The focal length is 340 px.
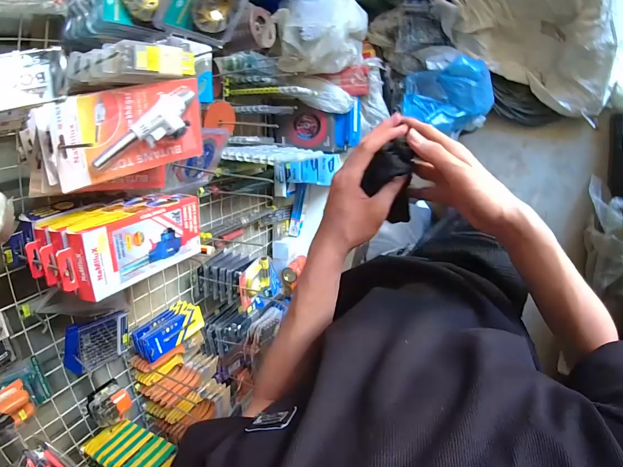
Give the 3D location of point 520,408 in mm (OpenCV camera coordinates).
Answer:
(145, 116, 179)

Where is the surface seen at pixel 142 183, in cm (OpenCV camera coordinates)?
(-28.0, -8.5, 51.9)

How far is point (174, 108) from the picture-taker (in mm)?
419

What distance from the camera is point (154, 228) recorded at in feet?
1.332

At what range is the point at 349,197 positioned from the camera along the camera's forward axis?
38.7 centimetres

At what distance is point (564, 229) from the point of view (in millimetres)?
1175

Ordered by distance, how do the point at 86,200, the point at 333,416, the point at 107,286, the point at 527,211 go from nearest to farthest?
the point at 333,416, the point at 527,211, the point at 107,286, the point at 86,200

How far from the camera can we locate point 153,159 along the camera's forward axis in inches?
17.45

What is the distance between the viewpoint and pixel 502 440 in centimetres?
16.2

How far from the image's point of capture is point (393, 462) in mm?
175

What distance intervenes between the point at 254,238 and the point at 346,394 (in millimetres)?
910

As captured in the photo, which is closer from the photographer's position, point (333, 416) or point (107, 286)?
point (333, 416)

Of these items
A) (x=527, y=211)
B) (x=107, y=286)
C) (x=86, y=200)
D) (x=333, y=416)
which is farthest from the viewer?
(x=86, y=200)

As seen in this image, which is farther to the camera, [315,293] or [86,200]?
[86,200]

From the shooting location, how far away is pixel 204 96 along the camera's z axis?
26.19 inches

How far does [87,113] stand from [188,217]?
0.680 ft

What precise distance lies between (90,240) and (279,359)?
0.270 metres

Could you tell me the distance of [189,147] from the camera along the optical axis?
1.582 ft

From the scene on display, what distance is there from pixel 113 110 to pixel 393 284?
0.433 meters

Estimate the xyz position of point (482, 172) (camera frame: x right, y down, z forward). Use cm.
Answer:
(16.8, -5.9, 30.3)

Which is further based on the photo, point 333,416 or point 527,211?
point 527,211

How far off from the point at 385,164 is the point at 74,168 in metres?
0.389

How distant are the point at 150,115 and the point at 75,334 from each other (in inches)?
15.16
